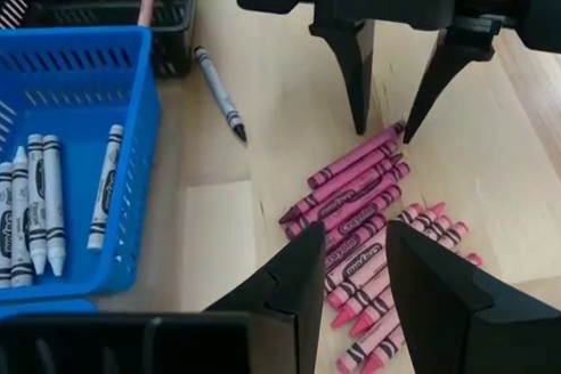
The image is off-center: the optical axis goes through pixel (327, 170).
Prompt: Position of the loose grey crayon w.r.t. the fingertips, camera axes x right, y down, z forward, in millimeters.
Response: (-84, -73, 149)

